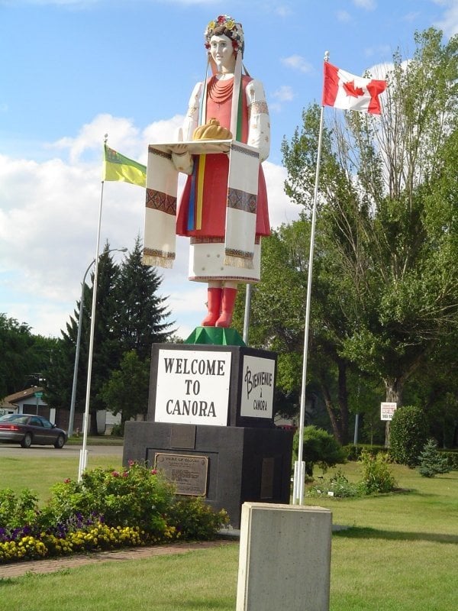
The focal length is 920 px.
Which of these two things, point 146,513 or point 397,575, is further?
point 146,513

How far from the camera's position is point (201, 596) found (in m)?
7.63

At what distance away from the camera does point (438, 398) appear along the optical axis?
49906 mm

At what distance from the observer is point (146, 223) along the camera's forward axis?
43.4ft

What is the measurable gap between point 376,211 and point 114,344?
23634 mm

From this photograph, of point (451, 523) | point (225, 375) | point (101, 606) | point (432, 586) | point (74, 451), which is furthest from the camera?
point (74, 451)

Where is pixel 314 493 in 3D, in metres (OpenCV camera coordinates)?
(1.86, 4.07, 20.05)

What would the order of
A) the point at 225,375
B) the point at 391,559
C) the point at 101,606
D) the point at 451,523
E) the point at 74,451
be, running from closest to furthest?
the point at 101,606 → the point at 391,559 → the point at 225,375 → the point at 451,523 → the point at 74,451

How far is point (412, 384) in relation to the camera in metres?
49.3

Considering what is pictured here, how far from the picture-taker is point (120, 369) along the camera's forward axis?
55844 mm

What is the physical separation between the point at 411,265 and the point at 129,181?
19017 mm

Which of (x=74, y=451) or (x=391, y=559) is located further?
(x=74, y=451)

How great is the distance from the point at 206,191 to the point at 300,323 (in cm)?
2707

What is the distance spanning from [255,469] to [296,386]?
40.0m

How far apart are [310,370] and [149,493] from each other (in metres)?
37.4

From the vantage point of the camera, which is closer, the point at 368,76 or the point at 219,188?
the point at 219,188

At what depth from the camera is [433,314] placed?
34219 mm

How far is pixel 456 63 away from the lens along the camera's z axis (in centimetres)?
3547

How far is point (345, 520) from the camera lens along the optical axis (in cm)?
1472

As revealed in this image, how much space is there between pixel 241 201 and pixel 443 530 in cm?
601

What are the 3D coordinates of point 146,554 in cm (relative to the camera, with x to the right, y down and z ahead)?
(-89, 267, 991)

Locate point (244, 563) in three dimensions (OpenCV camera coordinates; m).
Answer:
(0.10, 1.60, 5.73)

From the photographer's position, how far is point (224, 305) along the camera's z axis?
1336 cm
